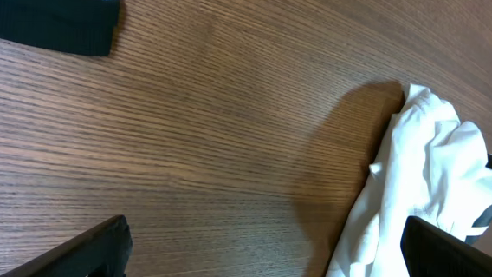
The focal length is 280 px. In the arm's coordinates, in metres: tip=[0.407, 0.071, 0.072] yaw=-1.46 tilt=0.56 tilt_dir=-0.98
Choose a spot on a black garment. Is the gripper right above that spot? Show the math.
Black garment: pixel (48, 15)
Where the gripper would land: (195, 159)
Gap right in the picture ~ -0.060 m
Gap up in the picture ~ 0.074 m
Picture right, in the arm's axes = (cos(yaw), sin(yaw)) = (cos(-1.46), sin(-1.46)) = (0.111, -0.994)
Picture up, in the arm's axes = (-sin(yaw), cos(yaw)) = (0.994, 0.111)
Move = gap right * picture right + gap up * picture up = -0.060 * (0.111, -0.994) + 0.074 * (0.994, 0.111) = (0.067, 0.068) m
Goal = tip + move = (0.407, 0.071) + (0.067, 0.068) = (0.474, 0.139) m
Length of the move = sqrt(0.067**2 + 0.068**2) = 0.095 m
Lined up (within 0.02 m)? 0.095 >= 0.02, so no
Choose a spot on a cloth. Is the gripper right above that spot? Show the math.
Cloth: pixel (432, 181)
Where the gripper would land: (195, 159)
Gap right in the picture ~ 0.181 m
Gap up in the picture ~ -0.034 m
Picture right, in the arm's axes = (cos(yaw), sin(yaw)) = (cos(-1.46), sin(-1.46)) = (0.111, -0.994)
Picture up, in the arm's axes = (-sin(yaw), cos(yaw)) = (0.994, 0.111)
Move = gap right * picture right + gap up * picture up = 0.181 * (0.111, -0.994) + (-0.034) * (0.994, 0.111) = (-0.014, -0.184) m
Goal = tip + move = (0.407, 0.071) + (-0.014, -0.184) = (0.393, -0.113) m
Length of the move = sqrt((-0.014)**2 + (-0.184)**2) = 0.185 m
Lined up (within 0.02 m)? 0.185 >= 0.02, so no
